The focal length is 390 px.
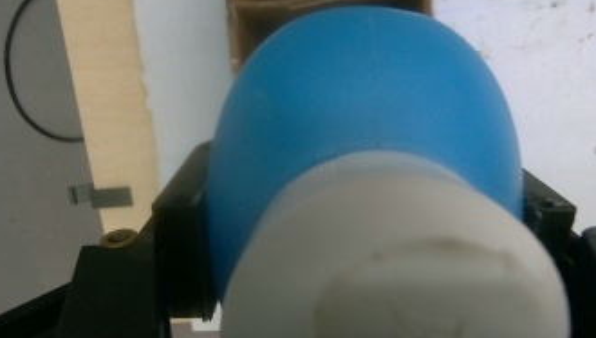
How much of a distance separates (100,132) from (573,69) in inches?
17.95

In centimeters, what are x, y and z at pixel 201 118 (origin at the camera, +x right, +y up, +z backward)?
(-9.3, 4.9, -37.8)

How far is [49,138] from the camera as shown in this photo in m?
1.116

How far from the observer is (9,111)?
110.5cm

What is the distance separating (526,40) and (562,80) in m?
0.049

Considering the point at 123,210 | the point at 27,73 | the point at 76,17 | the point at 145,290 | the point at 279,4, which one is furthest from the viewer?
the point at 27,73

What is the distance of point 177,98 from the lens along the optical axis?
1.231ft

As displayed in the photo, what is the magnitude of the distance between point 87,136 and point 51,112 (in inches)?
33.21

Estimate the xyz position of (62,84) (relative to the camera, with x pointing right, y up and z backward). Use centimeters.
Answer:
(-64.8, 23.4, -107.4)

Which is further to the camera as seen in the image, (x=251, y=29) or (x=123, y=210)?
(x=123, y=210)

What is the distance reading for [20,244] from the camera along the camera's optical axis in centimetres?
120.5

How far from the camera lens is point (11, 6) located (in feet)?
3.380

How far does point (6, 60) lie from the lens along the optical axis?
1069mm

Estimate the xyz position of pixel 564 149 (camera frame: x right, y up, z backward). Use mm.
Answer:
(245, 18, -353)

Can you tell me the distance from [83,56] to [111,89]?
1.60 inches

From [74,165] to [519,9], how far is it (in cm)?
116.1

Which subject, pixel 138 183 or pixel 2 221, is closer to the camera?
pixel 138 183

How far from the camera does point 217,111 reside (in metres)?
0.375

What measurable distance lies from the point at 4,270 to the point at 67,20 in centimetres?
118.0

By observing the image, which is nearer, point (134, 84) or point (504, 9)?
point (504, 9)

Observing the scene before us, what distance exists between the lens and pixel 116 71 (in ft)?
1.273

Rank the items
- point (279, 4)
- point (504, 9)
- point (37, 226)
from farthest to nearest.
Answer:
1. point (37, 226)
2. point (504, 9)
3. point (279, 4)

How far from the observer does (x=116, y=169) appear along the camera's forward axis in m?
0.415
